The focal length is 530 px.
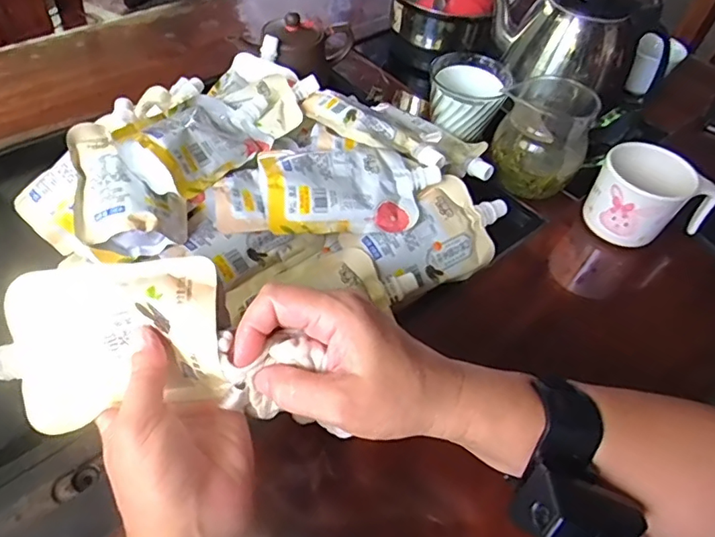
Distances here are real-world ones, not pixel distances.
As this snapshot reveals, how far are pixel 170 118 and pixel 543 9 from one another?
422mm

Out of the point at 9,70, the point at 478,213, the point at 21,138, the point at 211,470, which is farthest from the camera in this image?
the point at 9,70

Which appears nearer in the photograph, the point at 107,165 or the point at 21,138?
the point at 107,165

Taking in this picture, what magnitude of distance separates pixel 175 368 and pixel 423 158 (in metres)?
0.281

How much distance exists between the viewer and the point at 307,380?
282 mm

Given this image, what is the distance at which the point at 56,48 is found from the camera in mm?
640

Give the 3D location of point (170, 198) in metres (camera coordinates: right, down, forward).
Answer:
(-0.155, -0.058, 0.429)

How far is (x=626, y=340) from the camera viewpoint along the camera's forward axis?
0.460m

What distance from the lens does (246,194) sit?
43.5cm

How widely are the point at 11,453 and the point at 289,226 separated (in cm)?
24.8

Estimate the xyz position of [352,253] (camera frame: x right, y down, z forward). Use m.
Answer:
(-0.005, -0.013, 0.438)

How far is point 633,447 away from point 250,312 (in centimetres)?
23.1

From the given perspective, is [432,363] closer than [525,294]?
Yes

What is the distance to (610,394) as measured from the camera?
0.339 m

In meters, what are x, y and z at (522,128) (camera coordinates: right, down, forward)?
(0.155, -0.133, 0.508)

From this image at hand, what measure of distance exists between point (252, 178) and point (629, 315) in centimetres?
34.4

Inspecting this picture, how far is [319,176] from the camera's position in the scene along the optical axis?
0.432 m

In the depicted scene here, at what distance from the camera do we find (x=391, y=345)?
0.944 ft

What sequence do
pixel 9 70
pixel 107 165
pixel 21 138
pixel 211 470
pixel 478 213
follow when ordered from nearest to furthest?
pixel 211 470 < pixel 107 165 < pixel 478 213 < pixel 21 138 < pixel 9 70

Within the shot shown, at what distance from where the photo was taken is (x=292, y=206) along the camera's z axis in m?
0.415

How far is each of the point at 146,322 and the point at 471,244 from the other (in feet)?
0.933

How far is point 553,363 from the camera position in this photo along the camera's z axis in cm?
45.8

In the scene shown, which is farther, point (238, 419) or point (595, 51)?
point (595, 51)
